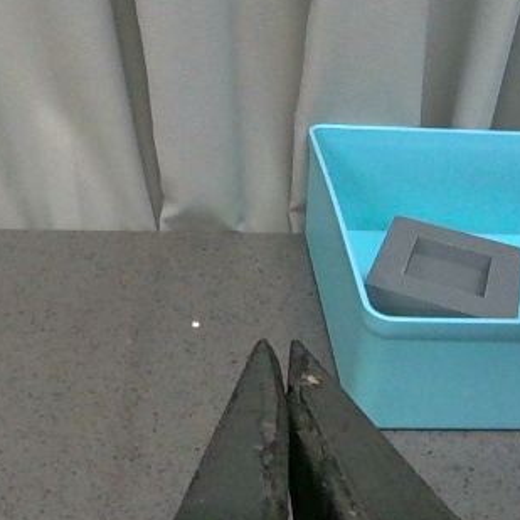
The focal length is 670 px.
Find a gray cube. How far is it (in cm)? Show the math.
Position in the image: (431, 271)
Endpoints: (376, 260), (518, 296)
Size in pixels = √((518 − 376)² + (296 − 260)²) = 146 px
Physical size ≈ 8.7 cm
Depth = focal length × physical size ÷ size in pixels = 670 × 8.7 ÷ 146 = 39.9 cm
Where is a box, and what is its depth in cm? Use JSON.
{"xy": [480, 394], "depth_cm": 39.9}
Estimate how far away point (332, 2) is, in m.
0.48
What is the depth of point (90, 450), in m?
0.41
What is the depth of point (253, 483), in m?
0.07
